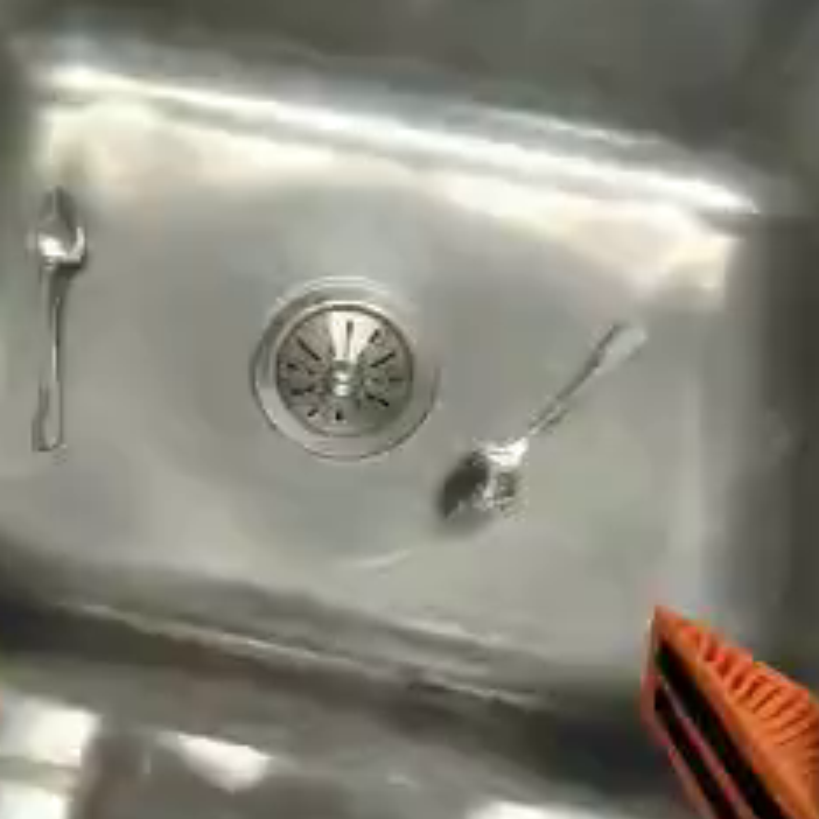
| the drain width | 3.9 inches. |
